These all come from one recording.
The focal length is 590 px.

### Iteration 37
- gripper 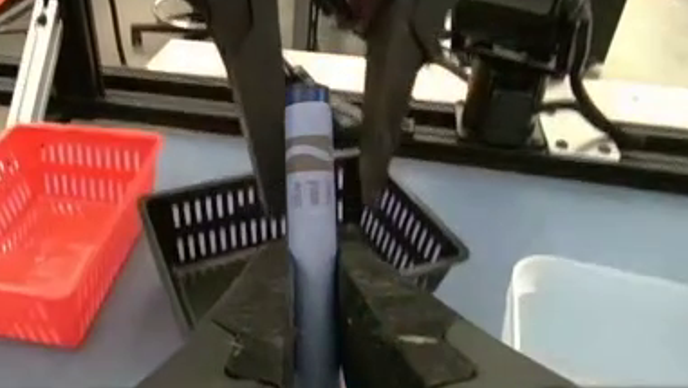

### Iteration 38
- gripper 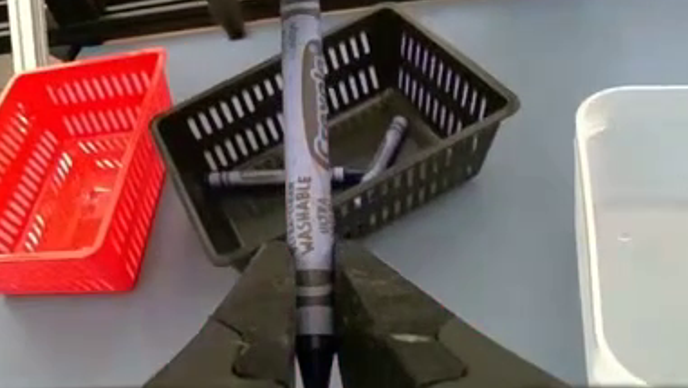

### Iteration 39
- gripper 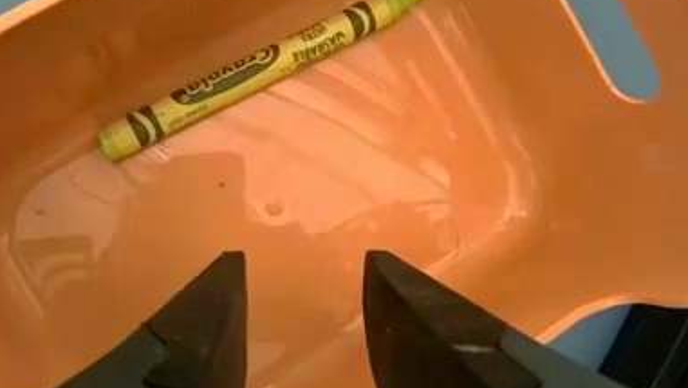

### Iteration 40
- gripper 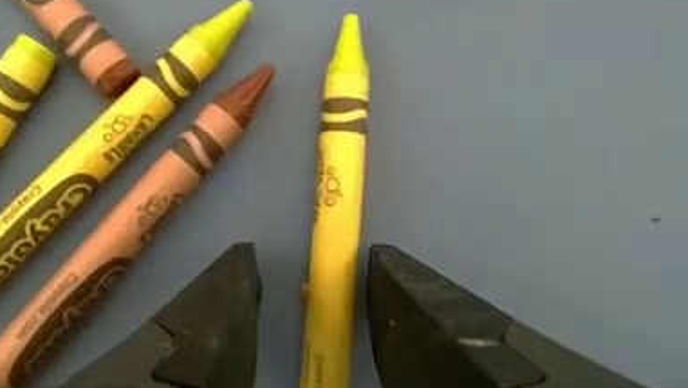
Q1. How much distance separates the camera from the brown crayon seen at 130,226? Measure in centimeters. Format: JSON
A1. {"estimate_cm": 9.8}

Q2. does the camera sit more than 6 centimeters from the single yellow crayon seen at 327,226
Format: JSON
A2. {"estimate": true}

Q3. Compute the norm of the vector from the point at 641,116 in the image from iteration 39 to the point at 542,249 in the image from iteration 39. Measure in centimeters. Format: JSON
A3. {"estimate_cm": 4.3}

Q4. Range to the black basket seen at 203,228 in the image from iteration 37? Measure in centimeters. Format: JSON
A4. {"estimate_cm": 35.7}

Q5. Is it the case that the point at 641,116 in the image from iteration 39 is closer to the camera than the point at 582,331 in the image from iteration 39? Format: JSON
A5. {"estimate": true}

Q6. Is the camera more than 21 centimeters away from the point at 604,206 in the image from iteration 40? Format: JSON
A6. {"estimate": false}

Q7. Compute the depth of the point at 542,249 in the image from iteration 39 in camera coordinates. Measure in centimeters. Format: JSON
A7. {"estimate_cm": 16.4}

